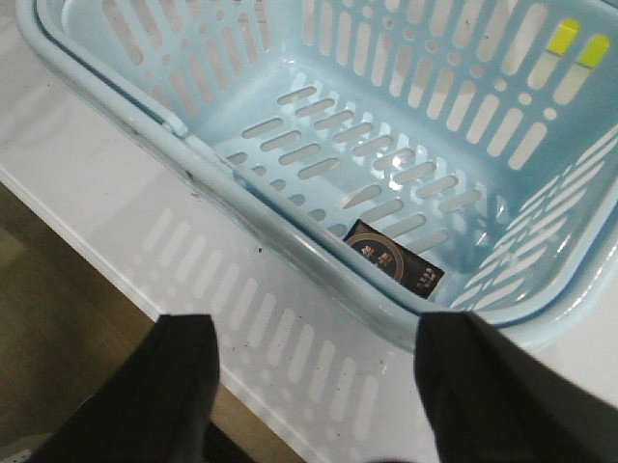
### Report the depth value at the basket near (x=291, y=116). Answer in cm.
42.6 centimetres

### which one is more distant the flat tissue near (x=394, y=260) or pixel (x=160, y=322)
the flat tissue near (x=394, y=260)

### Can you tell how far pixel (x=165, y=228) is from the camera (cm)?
39.0 centimetres

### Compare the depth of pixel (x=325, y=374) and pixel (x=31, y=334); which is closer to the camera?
pixel (x=325, y=374)

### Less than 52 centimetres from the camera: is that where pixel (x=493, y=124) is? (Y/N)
Y

